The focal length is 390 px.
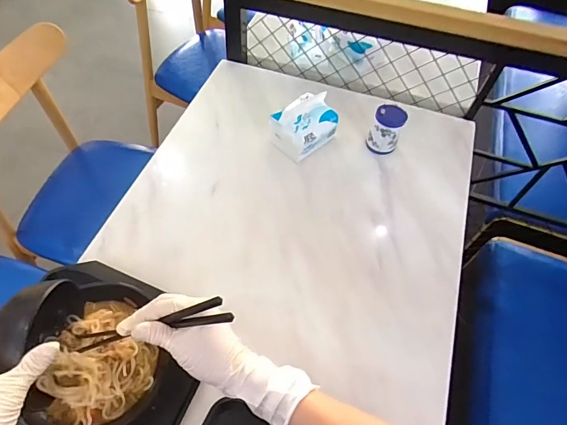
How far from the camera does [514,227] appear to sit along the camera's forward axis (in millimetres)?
1097

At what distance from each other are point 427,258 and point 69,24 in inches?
90.63

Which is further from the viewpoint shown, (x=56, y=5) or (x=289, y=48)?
(x=56, y=5)

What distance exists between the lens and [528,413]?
1.073m

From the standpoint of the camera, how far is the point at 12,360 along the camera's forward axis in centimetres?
34.6

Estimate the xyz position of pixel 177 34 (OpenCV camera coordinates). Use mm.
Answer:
(-651, -1085, 2321)

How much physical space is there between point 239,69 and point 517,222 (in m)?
0.834

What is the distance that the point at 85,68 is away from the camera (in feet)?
6.889

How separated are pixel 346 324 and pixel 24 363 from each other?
423 mm

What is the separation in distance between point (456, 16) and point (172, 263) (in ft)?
2.772

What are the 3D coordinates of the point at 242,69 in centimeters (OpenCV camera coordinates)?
(-10.1, -35.0, 94.0)

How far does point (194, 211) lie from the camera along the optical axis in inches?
27.00

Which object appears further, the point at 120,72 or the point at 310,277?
the point at 120,72

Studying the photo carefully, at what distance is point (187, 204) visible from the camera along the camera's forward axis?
69.2 centimetres

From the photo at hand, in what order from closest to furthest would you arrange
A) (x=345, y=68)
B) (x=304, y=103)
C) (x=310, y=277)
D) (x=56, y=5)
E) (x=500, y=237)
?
1. (x=310, y=277)
2. (x=304, y=103)
3. (x=345, y=68)
4. (x=500, y=237)
5. (x=56, y=5)

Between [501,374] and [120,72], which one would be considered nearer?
[501,374]

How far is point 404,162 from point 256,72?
418 mm

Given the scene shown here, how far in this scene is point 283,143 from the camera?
759mm

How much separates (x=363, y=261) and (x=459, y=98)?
1.464ft

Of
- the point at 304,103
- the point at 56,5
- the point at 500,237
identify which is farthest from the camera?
the point at 56,5

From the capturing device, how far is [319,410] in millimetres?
335

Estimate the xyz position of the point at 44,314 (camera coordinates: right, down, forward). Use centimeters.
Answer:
(-30.5, 13.0, 47.4)

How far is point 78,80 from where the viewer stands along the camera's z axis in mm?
2106
